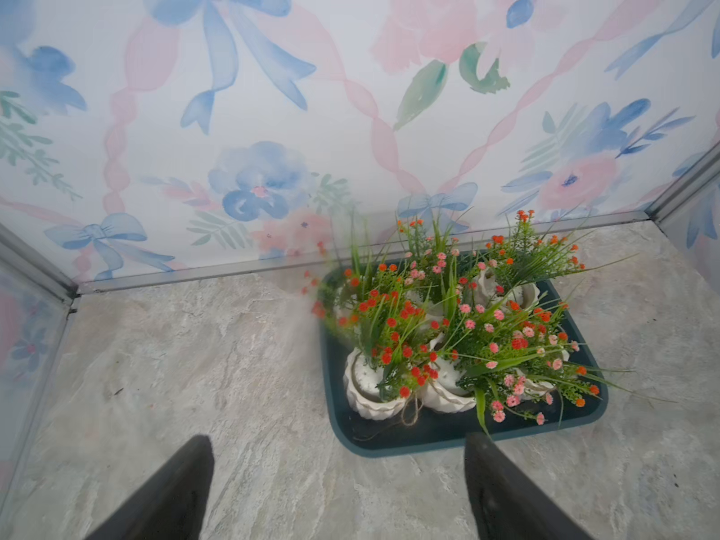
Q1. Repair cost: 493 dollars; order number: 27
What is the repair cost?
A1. The repair cost is 493 dollars.

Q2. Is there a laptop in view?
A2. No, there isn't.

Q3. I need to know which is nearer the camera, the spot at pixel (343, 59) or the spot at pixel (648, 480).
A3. spot at pixel (343, 59)

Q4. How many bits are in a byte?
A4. Eight bits

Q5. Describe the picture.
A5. A dark green tray of white pots with red and pink flowers sits on a grey marbled surface, in front of white panels printed with pastel flowers and bows, with two dark gripper fingers at the bottom.

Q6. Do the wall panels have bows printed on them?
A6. Yes, blue bows are printed on the panels.

